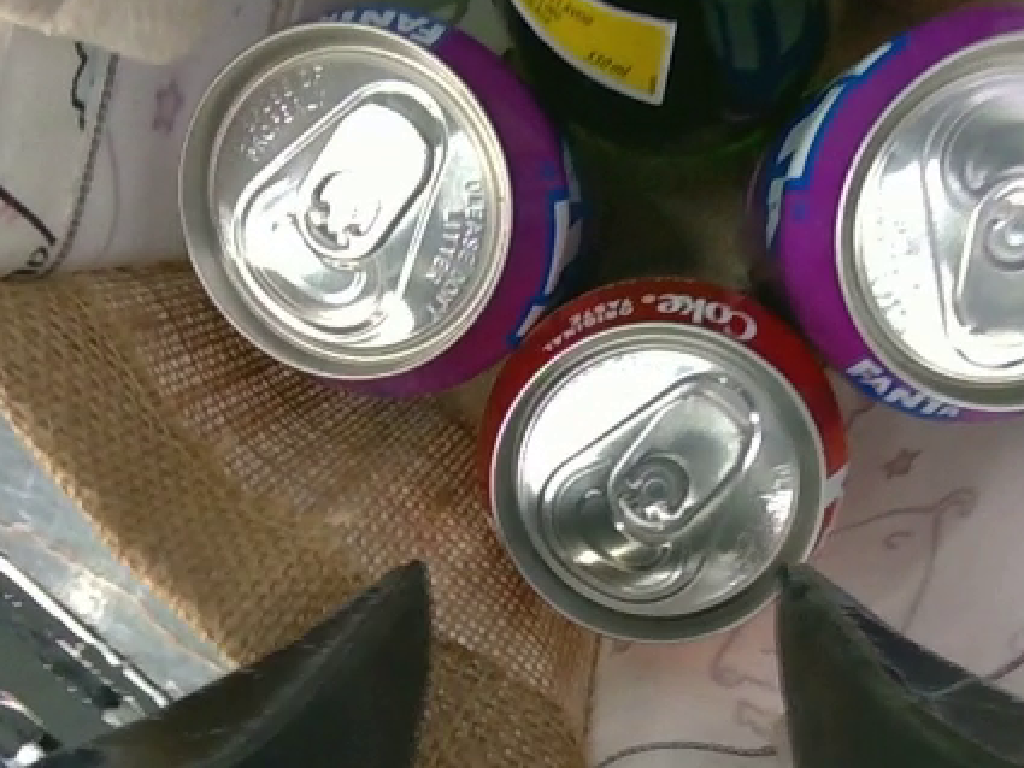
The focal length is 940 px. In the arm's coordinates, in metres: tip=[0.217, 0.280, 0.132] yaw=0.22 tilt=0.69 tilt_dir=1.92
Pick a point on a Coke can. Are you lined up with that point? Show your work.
Coke can: at (663, 441)
Where the gripper would land if lowered vertically: (606, 581)
Error right in the picture ~ 0.009 m
Error up in the picture ~ 0.024 m
Picture right, in the arm's axes = (cos(yaw), sin(yaw)) = (cos(0.22), sin(0.22)) = (0.976, 0.218)
Picture up, in the arm's axes = (-sin(yaw), cos(yaw)) = (-0.218, 0.976)
Move = error right * picture right + error up * picture up = 0.009 * (0.976, 0.218) + 0.024 * (-0.218, 0.976) = (0.004, 0.025) m
New position = tip + move = (0.217, 0.280) + (0.004, 0.025) = (0.221, 0.305) m
Distance to move = sqrt(0.004**2 + 0.025**2) = 0.025 m
Lined up (within 0.02 m)? 0.025 >= 0.02, so no
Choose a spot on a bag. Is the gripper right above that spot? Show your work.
Bag: at (656, 730)
Where the gripper would land if lowered vertically: (606, 581)
Error right in the picture ~ 0.010 m
Error up in the picture ~ -0.022 m
Picture right, in the arm's axes = (cos(yaw), sin(yaw)) = (cos(0.22), sin(0.22)) = (0.976, 0.218)
Picture up, in the arm's axes = (-sin(yaw), cos(yaw)) = (-0.218, 0.976)
Move = error right * picture right + error up * picture up = 0.010 * (0.976, 0.218) + (-0.022) * (-0.218, 0.976) = (0.015, -0.019) m
New position = tip + move = (0.217, 0.280) + (0.015, -0.019) = (0.232, 0.261) m
Distance to move = sqrt(0.015**2 + (-0.019)**2) = 0.024 m
Lined up (within 0.02 m)? 0.024 >= 0.02, so no
